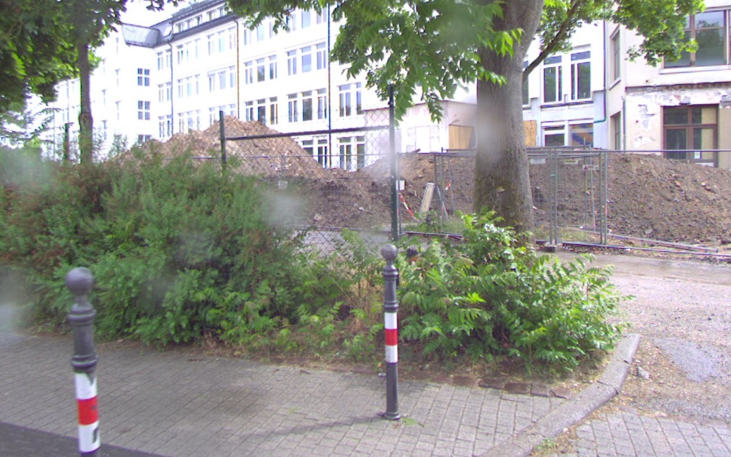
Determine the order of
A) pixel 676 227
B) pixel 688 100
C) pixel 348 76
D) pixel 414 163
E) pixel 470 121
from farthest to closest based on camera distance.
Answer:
pixel 470 121 → pixel 688 100 → pixel 414 163 → pixel 676 227 → pixel 348 76

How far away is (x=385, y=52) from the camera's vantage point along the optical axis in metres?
4.74

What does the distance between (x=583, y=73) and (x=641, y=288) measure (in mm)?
37506

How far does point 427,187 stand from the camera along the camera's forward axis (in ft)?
50.4

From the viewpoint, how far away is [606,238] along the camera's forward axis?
1263cm

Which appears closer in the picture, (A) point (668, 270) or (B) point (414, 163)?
(A) point (668, 270)

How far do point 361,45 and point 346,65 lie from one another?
491 mm

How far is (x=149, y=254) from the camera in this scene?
5.30m

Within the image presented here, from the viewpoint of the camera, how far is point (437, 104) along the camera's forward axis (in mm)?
4500

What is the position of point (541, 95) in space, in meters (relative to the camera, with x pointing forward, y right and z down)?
(37.54, 10.86, -8.09)

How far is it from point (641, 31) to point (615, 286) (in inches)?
359

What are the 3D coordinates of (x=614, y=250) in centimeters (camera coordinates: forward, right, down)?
(1228, 485, 38)

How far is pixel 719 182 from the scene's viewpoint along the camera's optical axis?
1840 centimetres

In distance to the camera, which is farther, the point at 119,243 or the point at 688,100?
the point at 688,100

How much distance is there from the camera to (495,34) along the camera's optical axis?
423cm

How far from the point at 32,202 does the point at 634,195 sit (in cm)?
1504

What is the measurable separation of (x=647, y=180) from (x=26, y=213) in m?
15.6

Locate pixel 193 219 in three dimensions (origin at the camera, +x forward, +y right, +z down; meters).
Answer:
(5.61, -1.68, -0.08)

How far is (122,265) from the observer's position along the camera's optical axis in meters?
5.27

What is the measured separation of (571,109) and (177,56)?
47.1 meters

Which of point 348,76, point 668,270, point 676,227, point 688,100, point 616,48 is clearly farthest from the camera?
point 616,48

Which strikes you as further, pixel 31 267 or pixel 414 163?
pixel 414 163

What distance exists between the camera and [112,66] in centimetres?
6828
